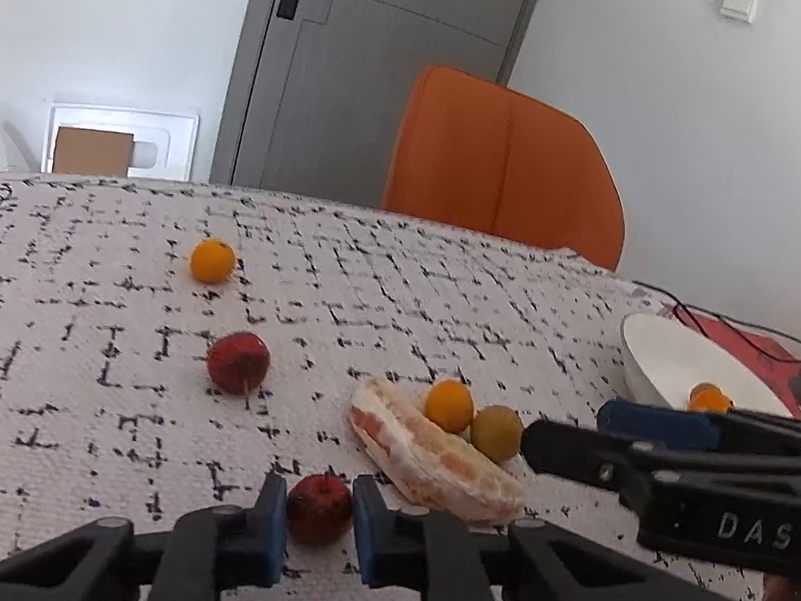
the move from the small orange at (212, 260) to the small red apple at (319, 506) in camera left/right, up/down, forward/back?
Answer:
Right 6.0 cm, then down 10.2 cm, then back 11.7 cm.
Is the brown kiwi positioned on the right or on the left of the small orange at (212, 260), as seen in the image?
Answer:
Right.
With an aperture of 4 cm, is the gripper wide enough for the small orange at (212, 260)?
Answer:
Yes.
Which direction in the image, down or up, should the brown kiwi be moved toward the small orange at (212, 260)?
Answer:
Up.
